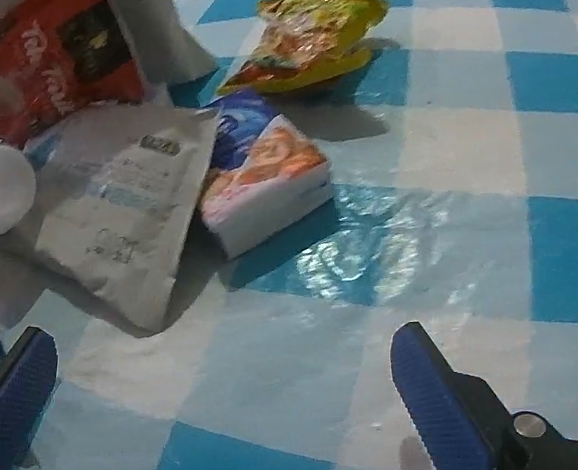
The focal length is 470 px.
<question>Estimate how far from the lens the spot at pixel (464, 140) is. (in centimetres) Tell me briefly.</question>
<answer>It's 20 cm away.</answer>
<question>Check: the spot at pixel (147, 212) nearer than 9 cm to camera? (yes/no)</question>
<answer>no</answer>
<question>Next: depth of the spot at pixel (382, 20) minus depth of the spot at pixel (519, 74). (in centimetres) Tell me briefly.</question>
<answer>3 cm, approximately.</answer>
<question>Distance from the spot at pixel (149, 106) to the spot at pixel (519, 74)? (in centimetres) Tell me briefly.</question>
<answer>It's about 19 cm.</answer>
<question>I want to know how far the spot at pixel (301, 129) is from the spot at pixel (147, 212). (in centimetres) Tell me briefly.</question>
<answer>Approximately 9 cm.</answer>
